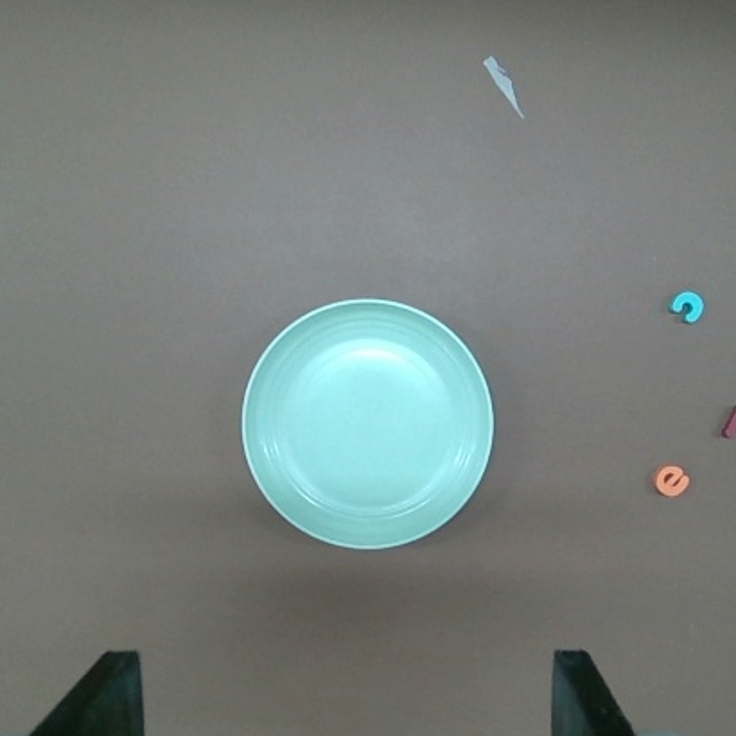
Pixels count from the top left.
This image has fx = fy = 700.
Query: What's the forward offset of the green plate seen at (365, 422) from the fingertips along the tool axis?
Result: 0.401 m
